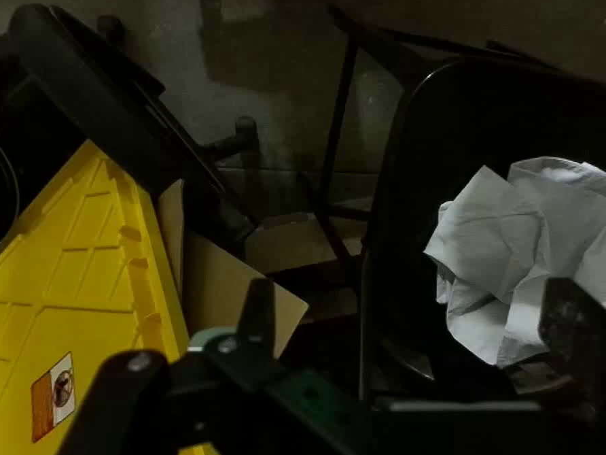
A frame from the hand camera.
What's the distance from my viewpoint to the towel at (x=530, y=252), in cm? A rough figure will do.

60 cm

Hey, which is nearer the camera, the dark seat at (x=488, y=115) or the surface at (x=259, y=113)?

The dark seat at (x=488, y=115)

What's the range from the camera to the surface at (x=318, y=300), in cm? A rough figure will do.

129 cm

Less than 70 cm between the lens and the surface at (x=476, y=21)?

Nope

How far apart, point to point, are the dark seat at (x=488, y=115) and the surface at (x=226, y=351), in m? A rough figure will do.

0.55 m

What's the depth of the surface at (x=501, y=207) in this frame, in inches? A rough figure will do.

24 in

